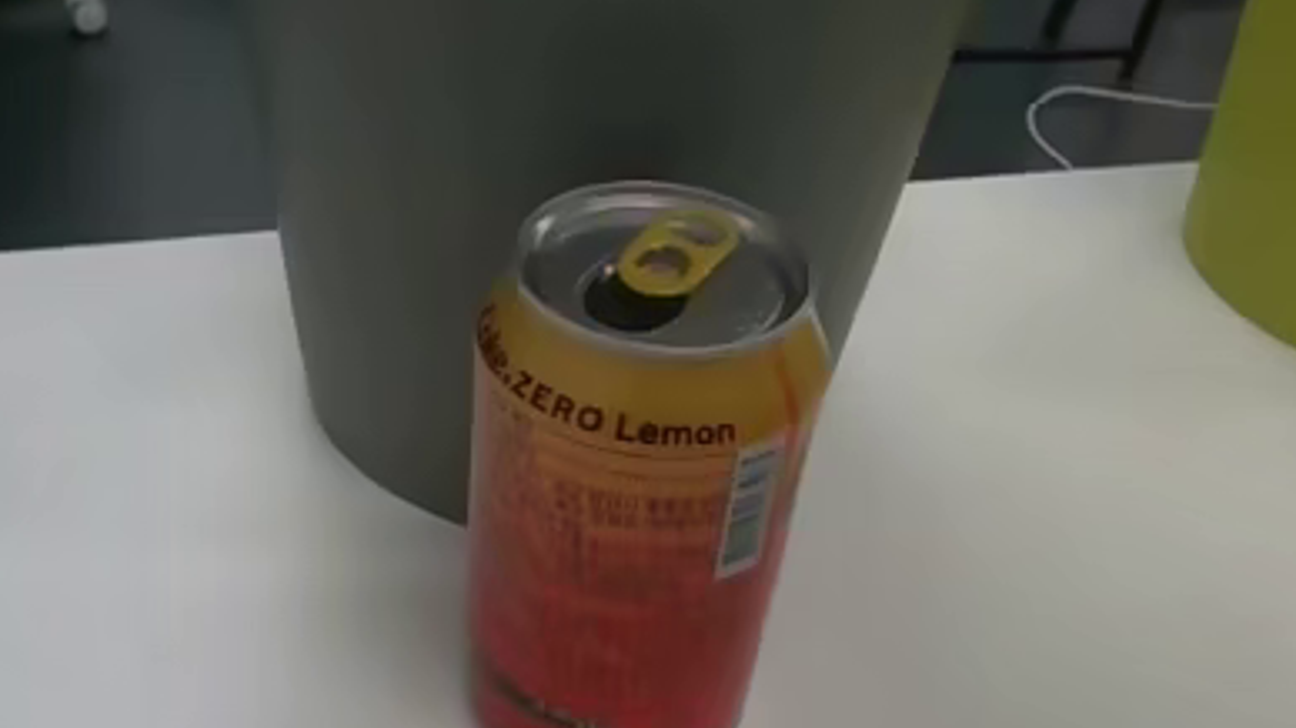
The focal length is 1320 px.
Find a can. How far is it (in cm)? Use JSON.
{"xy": [639, 492], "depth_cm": 22.5}
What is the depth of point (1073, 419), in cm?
42.0
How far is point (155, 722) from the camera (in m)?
0.292
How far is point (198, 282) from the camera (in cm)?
42.1
